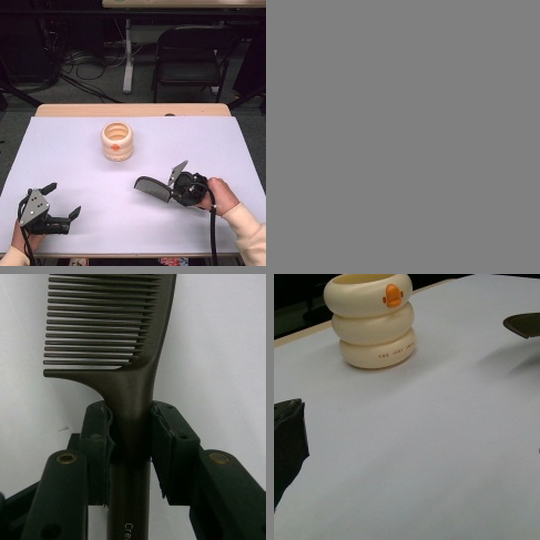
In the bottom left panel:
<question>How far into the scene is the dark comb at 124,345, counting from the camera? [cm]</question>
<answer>about 9.8 centimetres</answer>
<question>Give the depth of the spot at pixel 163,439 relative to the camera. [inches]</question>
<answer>about 3.2 inches</answer>
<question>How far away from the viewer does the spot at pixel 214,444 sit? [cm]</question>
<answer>about 14.9 centimetres</answer>
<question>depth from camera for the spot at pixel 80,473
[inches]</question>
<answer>about 2.4 inches</answer>
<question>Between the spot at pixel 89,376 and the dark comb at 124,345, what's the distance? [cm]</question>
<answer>about 1.9 centimetres</answer>
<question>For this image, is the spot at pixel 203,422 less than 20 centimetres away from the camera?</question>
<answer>yes</answer>
